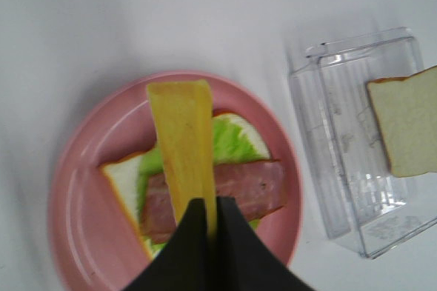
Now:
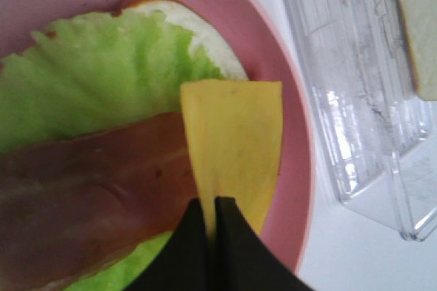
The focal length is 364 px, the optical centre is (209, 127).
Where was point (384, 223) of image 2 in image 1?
[352, 248]
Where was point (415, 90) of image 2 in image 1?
[389, 170]
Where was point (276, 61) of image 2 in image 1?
[284, 144]
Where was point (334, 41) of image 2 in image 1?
[327, 134]
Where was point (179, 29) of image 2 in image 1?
[235, 126]
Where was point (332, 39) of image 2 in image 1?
[326, 133]
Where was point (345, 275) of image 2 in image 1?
[333, 289]
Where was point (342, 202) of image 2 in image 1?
[332, 237]
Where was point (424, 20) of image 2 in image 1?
[390, 125]
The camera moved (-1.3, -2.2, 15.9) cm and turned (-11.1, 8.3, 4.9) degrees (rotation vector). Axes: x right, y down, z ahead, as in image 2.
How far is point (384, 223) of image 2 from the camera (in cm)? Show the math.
Same point in image 1: (352, 248)
Lens distortion: small
Corrected for the turn = (352, 248) rotated by (11.1, -8.3, -4.9) degrees = (296, 161)
Disparity in x = 296 - 384 = -88 px
Pixels from centre = 296 - 209 = 87 px
Depth = (focal length * move right - pixels from centre * move ahead) / disparity = (364 * (-1.3) - 87 * 15.9) / (-88) = (-473.2 - 1383.3) / (-88) = -1856.5 / (-88) = 21.1 cm
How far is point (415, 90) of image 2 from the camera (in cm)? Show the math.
Same point in image 1: (389, 170)
Lens distortion: small
Corrected for the turn = (389, 170) rotated by (11.1, -8.3, -4.9) degrees = (327, 86)
Disparity in x = 327 - 415 = -88 px
Pixels from centre = 327 - 209 = 118 px
Depth = (focal length * move right - pixels from centre * move ahead) / disparity = (364 * (-1.3) - 118 * 15.9) / (-88) = (-473.2 - 1876.2) / (-88) = -2349.4 / (-88) = 26.7 cm
